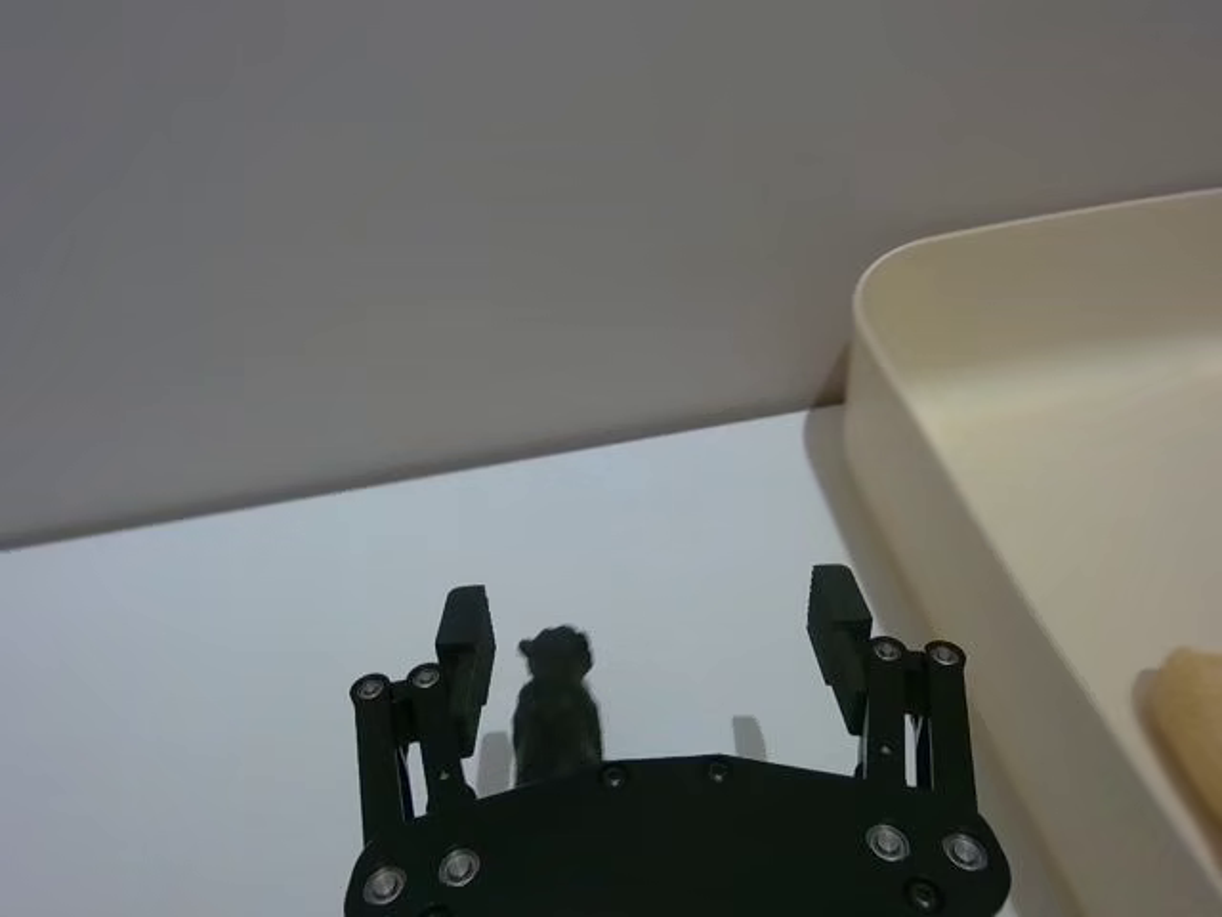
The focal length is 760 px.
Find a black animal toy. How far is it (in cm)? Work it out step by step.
Pixel: (552, 696)
Opposite edges: (514, 709), (594, 699)
Size in the image = √((594 − 514)² + (709 − 699)²) = 81 px
Physical size ≈ 2.2 cm
Depth = focal length × physical size ÷ size in the image = 760 × 2.2 ÷ 81 = 20.6 cm
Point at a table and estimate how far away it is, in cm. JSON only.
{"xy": [228, 633], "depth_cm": 27.1}
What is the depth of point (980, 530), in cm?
20.0
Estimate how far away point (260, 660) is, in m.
0.26
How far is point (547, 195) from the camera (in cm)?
25.4
